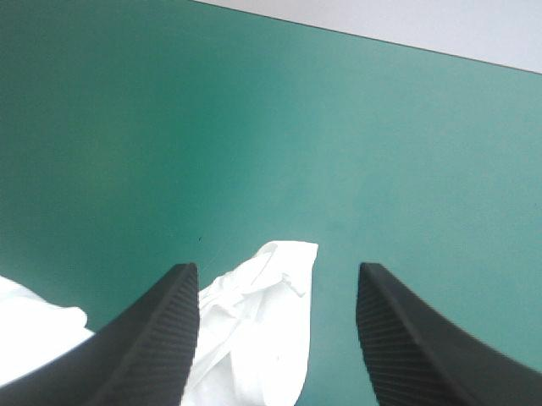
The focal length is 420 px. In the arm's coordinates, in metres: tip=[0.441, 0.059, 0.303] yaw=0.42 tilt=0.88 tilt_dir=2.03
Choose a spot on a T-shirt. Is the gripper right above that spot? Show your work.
T-shirt: at (263, 337)
Where the gripper would land: (278, 369)
Error right in the picture ≈ -0.011 m
Error up in the picture ≈ 0.021 m
Picture right, in the arm's axes = (cos(yaw), sin(yaw)) = (cos(0.42), sin(0.42)) = (0.913, 0.408)
Picture up, in the arm's axes = (-sin(yaw), cos(yaw)) = (-0.408, 0.913)
Move = error right · picture right + error up · picture up = -0.011 · (0.913, 0.408) + 0.021 · (-0.408, 0.913) = (-0.019, 0.015) m
Goal = tip + move = (0.441, 0.059) + (-0.019, 0.015) = (0.422, 0.074) m
Distance to move = √((-0.019)² + 0.015²) = 0.024 m
Lined up (within 0.02 m)? 0.024 ≥ 0.02, so no
